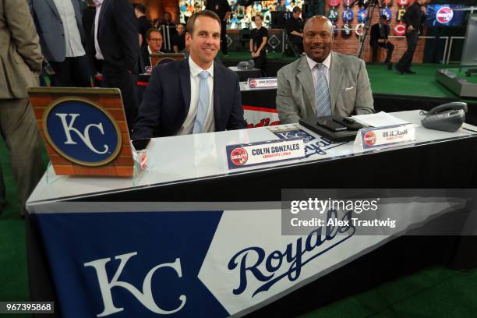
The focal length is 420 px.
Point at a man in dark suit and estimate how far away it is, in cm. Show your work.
Pixel: (192, 88)
Edges: (168, 135), (220, 19)
Apparent size = sqrt((220 - 168)^2 + (135 - 19)^2) = 127 px
Real size: about 63.0 cm
Distance = focal length * real size / apparent size = 420 * 63.0 / 127 = 208.3 cm
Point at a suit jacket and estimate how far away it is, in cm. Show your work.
Pixel: (177, 100)
Edges: (139, 108), (239, 93)
Apparent size = sqrt((239 - 139)^2 + (108 - 93)^2) = 101 px
Real size: about 50.6 cm
Distance = focal length * real size / apparent size = 420 * 50.6 / 101 = 210.4 cm
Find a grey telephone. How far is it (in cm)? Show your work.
Pixel: (445, 117)
Edges: (421, 123), (466, 111)
Apparent size = sqrt((466 - 421)^2 + (123 - 111)^2) = 47 px
Real size: about 20.2 cm
Distance = focal length * real size / apparent size = 420 * 20.2 / 47 = 180.5 cm
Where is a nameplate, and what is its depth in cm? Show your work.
Pixel: (264, 153)
Edges: (227, 157), (304, 147)
Apparent size = sqrt((304 - 227)^2 + (157 - 147)^2) = 78 px
Real size: about 28.0 cm
Distance = focal length * real size / apparent size = 420 * 28.0 / 78 = 150.8 cm
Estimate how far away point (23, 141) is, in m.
2.353
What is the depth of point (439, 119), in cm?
182.5
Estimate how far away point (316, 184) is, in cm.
157.5
